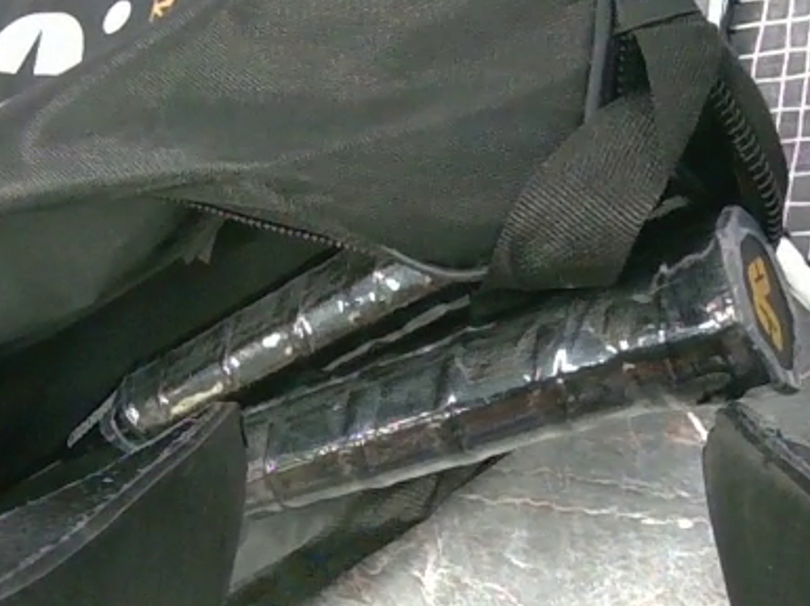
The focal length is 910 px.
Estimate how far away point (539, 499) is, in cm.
24.7
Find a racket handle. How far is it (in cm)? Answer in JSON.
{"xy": [348, 293], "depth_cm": 17.4}
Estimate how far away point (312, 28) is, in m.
0.150
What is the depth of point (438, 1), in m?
0.147
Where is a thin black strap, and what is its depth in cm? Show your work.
Position in the image: (590, 196)
Edges: (539, 289), (685, 18)
Size in pixels = sqrt((685 - 539)^2 + (289 - 18)^2) = 308 px
True size: about 4.7 cm
Distance from the camera = focal length * true size / size in pixels = 910 * 4.7 / 308 = 13.9 cm
